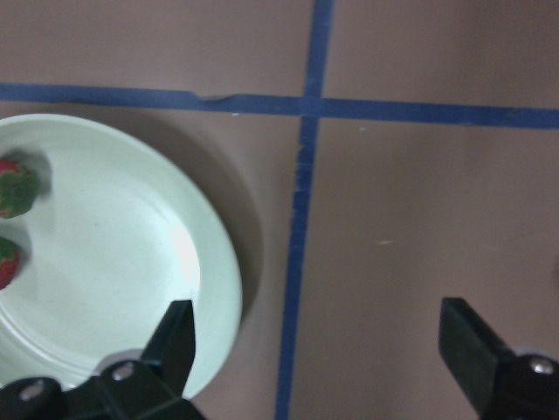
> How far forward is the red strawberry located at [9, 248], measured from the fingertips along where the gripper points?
2.9 inches.
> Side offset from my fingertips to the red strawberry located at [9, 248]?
Left 6.9 inches.
